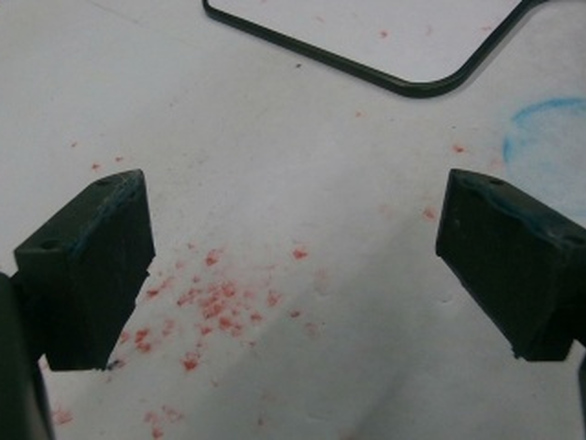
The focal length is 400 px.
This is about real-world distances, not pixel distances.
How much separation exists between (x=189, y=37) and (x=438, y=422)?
0.214m

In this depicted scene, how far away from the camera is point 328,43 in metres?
0.185

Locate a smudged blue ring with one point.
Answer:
[583, 154]

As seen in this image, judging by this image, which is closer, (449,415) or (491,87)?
(449,415)

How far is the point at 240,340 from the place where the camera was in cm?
12.7

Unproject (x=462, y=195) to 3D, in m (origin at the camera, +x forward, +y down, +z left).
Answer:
(0.092, -0.006, -0.038)

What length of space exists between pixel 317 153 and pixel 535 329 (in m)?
0.102

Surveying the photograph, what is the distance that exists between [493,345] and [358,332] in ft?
0.122

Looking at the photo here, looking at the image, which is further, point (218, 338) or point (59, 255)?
point (218, 338)

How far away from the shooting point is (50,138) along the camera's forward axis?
7.88 inches

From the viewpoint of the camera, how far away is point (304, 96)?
0.176 m

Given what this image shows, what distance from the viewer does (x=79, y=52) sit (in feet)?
0.776

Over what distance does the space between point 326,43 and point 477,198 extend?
0.127 meters

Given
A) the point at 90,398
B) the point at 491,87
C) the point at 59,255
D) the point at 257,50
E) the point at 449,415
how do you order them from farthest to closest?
the point at 257,50
the point at 491,87
the point at 90,398
the point at 449,415
the point at 59,255

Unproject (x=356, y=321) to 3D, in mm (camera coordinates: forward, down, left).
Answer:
(123, 31, -19)

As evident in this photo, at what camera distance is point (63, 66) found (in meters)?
0.232

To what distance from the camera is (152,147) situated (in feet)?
0.591

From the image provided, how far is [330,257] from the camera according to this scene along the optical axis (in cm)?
13.6
